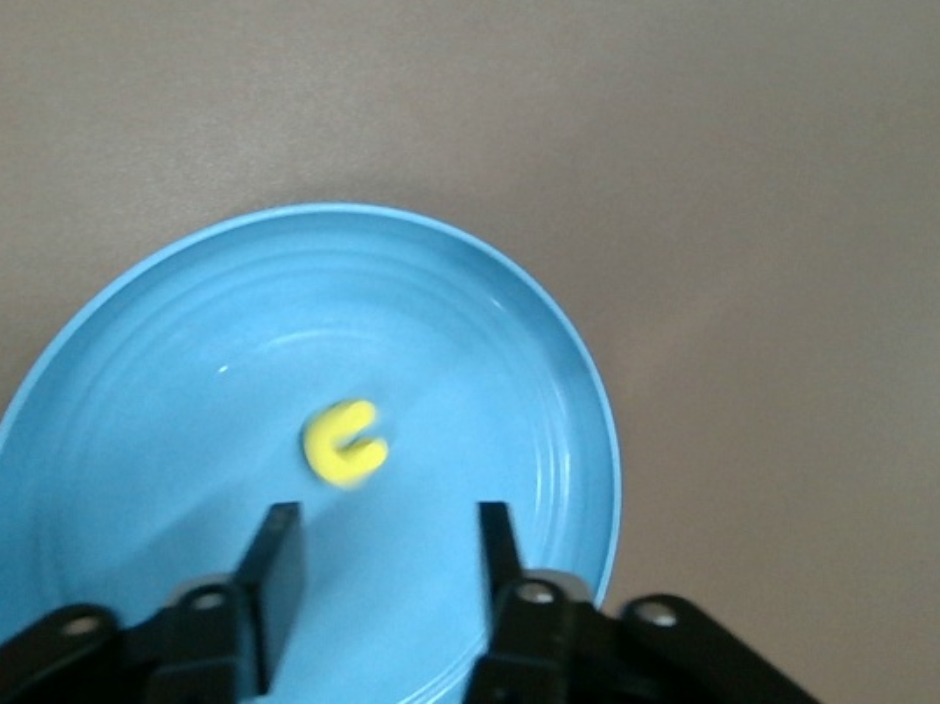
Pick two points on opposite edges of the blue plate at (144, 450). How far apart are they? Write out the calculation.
Physical span ≈ 18.9 cm
Edge pixels: (12, 402), (618, 503)
Span in pixels = √((618 - 12)² + (503 - 402)²) = 614 px
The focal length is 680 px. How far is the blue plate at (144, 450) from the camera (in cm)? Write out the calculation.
Distance = focal length · physical span / span in pixels = 680 · 18.9 / 614 = 20.9 cm
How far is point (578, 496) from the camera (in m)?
0.242
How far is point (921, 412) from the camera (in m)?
0.327
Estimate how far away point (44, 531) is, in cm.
18.7
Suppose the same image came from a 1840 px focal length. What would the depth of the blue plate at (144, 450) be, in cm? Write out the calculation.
Distance = focal length · physical span / span in pixels = 1840 · 18.9 / 614 = 56.6 cm
